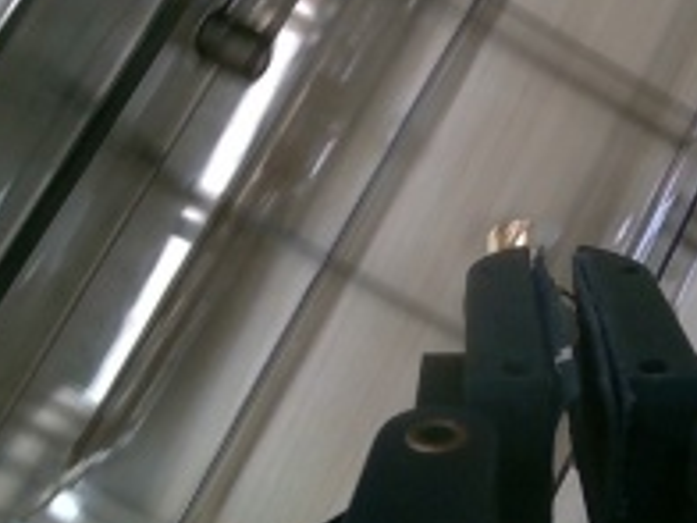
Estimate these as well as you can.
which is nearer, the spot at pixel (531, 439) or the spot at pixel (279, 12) The spot at pixel (531, 439)
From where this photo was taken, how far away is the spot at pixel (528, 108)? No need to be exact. 191 millimetres
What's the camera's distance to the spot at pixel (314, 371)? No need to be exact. 187 millimetres
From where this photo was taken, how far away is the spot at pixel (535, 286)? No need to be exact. 90 millimetres
